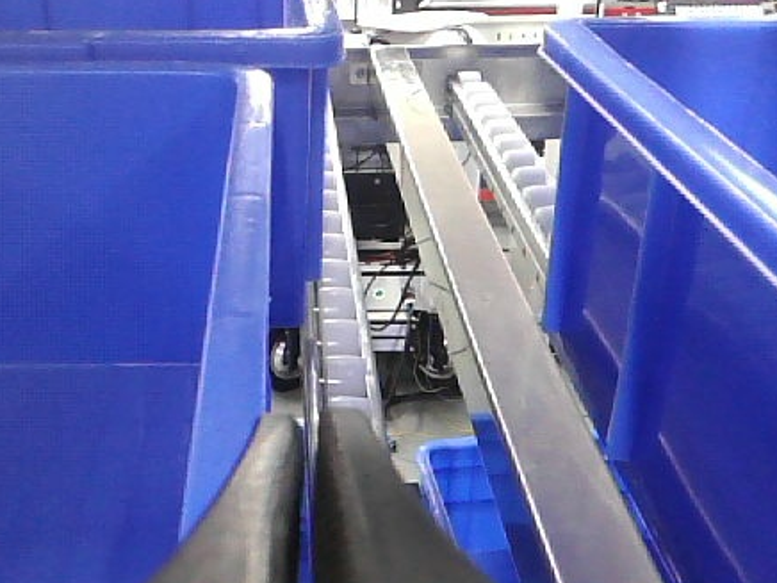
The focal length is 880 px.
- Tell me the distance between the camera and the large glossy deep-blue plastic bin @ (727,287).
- 0.307 m
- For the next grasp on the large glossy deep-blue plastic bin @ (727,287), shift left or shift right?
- right
